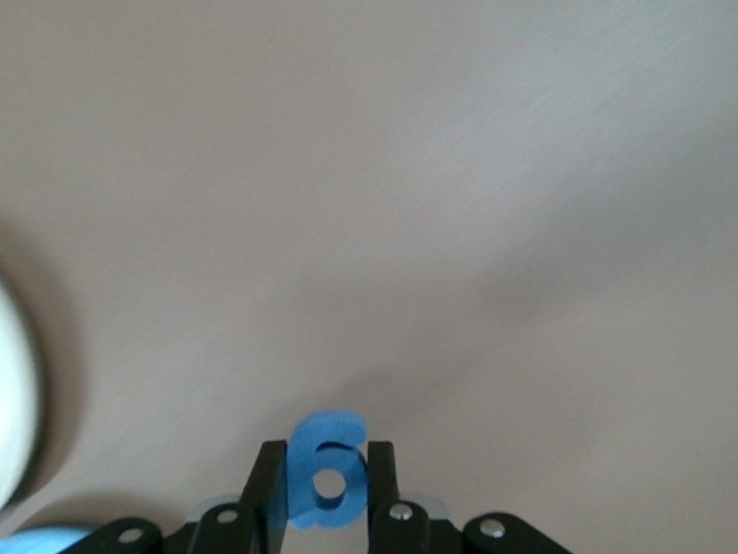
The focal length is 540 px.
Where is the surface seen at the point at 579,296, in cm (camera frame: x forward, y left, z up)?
(25.3, -9.9, -0.9)

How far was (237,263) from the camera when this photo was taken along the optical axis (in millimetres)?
279

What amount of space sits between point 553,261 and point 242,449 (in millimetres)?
188

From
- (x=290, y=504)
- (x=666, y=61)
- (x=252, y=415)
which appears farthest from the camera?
(x=252, y=415)

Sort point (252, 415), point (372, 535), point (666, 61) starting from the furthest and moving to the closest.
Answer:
point (252, 415), point (666, 61), point (372, 535)

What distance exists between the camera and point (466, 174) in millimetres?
256

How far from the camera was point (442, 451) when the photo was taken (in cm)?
27.0

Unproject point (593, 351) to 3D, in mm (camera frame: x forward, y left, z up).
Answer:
(254, -106, -35)

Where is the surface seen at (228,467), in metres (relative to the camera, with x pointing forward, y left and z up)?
(0.290, 0.076, -0.104)

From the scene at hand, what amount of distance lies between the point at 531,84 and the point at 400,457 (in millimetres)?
193

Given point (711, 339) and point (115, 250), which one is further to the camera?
point (115, 250)

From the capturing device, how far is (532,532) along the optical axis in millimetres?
108

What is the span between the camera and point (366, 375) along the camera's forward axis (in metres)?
0.27

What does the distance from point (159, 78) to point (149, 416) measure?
0.601 feet

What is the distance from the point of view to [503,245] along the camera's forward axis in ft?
0.84

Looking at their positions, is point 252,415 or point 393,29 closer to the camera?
point 393,29

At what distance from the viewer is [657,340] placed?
0.25m

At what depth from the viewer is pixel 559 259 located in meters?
0.25

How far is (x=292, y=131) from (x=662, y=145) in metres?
0.17

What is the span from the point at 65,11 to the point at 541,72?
0.25 meters

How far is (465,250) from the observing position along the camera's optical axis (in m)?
0.26

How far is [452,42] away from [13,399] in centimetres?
30.8

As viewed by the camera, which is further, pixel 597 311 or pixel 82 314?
pixel 82 314
